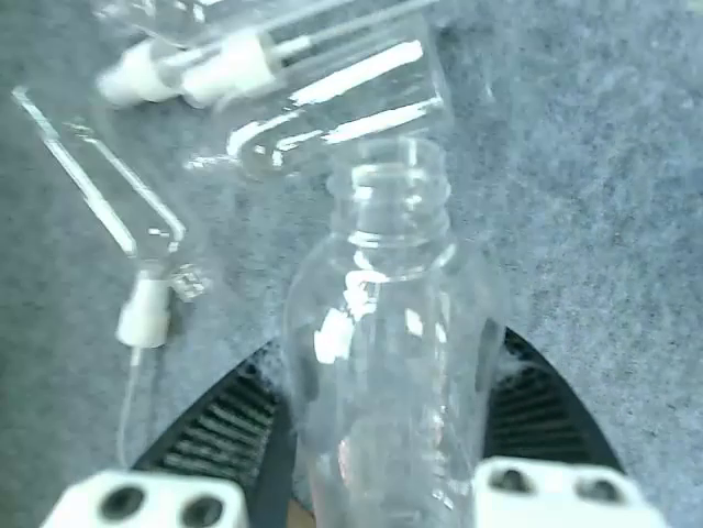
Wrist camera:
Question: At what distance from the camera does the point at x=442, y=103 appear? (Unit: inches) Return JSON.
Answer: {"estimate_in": 7.8}

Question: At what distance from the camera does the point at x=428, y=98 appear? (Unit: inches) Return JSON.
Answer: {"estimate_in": 7.9}

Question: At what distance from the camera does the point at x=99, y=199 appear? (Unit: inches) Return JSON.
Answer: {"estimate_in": 9.9}

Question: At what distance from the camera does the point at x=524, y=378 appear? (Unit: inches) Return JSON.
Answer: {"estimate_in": 4.0}

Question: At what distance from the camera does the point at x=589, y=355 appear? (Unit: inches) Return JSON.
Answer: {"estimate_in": 8.4}

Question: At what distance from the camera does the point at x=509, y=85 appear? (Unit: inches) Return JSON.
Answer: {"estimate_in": 7.5}

